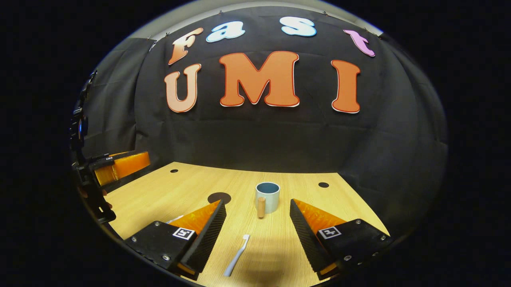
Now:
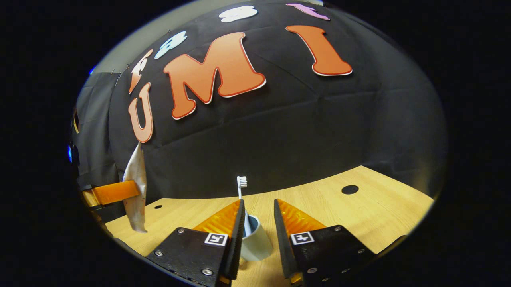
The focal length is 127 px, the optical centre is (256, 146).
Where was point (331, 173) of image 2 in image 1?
[315, 172]
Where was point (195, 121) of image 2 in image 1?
[238, 112]
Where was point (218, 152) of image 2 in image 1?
[247, 138]
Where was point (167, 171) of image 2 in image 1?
[194, 141]
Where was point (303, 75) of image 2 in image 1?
[323, 105]
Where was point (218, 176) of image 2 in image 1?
[236, 154]
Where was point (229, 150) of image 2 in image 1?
[256, 138]
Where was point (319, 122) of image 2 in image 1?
[319, 138]
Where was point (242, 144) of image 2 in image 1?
[267, 137]
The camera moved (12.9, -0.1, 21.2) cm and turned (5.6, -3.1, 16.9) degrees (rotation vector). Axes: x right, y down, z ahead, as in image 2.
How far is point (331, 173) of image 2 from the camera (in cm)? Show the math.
In image 1: (315, 172)
Lens distortion: too large to triangulate
Estimated depth ~ 43.0 cm
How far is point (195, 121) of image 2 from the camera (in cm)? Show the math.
In image 1: (238, 112)
Lens distortion: too large to triangulate
Estimated depth ~ 43.2 cm
